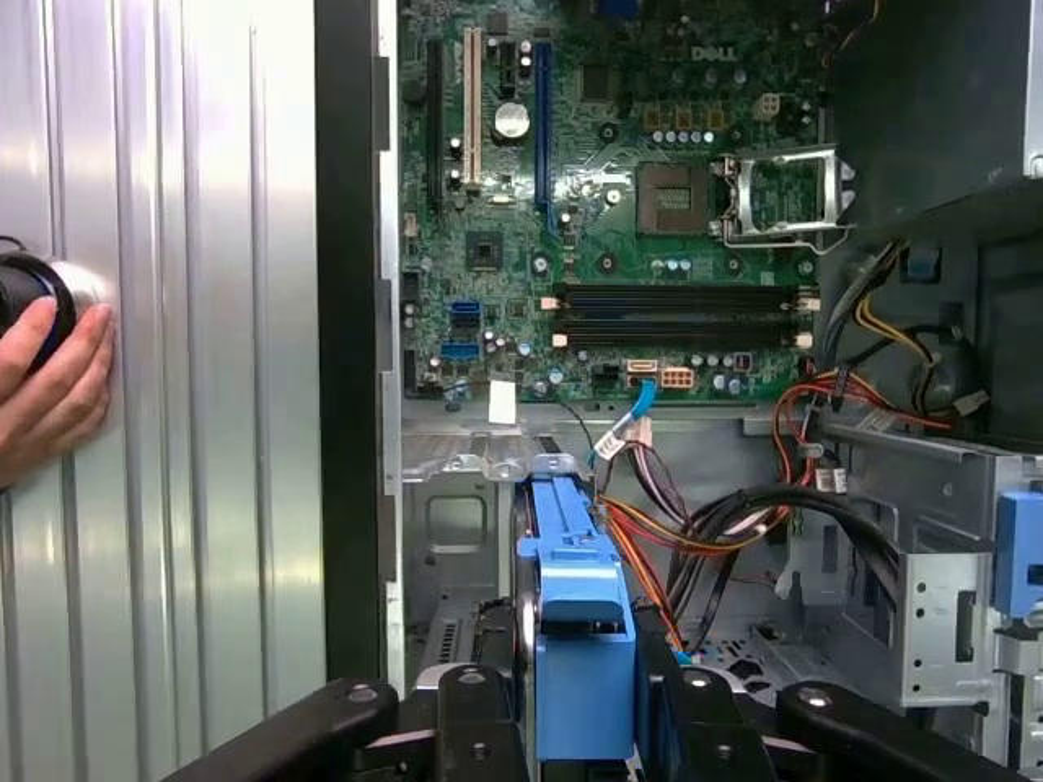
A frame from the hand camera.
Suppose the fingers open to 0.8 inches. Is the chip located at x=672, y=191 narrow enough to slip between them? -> no
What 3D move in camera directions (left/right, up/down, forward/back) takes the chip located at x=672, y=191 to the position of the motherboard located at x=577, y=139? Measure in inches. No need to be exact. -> 2 inches left, then 1 inch up, then 0 inches back
